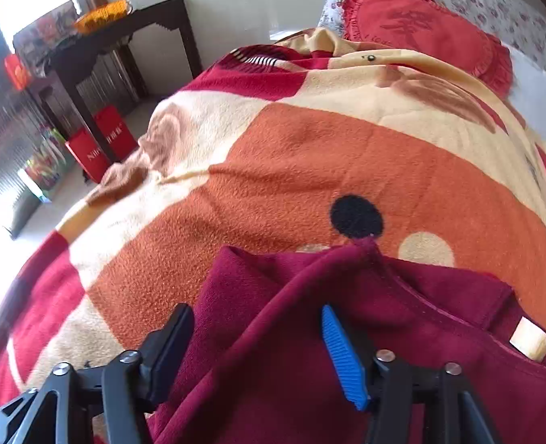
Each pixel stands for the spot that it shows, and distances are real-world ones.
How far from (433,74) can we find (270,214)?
276 millimetres

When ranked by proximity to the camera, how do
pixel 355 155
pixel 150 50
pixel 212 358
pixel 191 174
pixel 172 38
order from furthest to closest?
pixel 150 50, pixel 172 38, pixel 191 174, pixel 355 155, pixel 212 358

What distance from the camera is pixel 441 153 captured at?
0.150 metres

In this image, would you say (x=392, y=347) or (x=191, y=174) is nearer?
(x=392, y=347)

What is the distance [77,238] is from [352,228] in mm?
251

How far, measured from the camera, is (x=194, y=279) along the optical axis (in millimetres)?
149

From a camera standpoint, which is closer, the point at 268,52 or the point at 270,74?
the point at 270,74

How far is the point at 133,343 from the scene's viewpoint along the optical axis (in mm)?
129

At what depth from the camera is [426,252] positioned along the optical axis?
4.96 inches

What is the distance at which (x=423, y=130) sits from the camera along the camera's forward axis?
164 mm

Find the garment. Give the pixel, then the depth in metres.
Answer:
(297, 395), 0.092 metres

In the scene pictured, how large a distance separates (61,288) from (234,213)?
0.564 ft

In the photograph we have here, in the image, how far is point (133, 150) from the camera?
1304mm

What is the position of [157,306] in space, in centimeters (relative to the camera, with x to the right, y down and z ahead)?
(-7.4, 5.3, 14.0)

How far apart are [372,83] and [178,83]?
1839 millimetres

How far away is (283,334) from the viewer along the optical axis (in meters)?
0.099

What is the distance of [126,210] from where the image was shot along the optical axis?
19.4 cm

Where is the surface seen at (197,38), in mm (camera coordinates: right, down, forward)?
(-447, -1176, 1191)
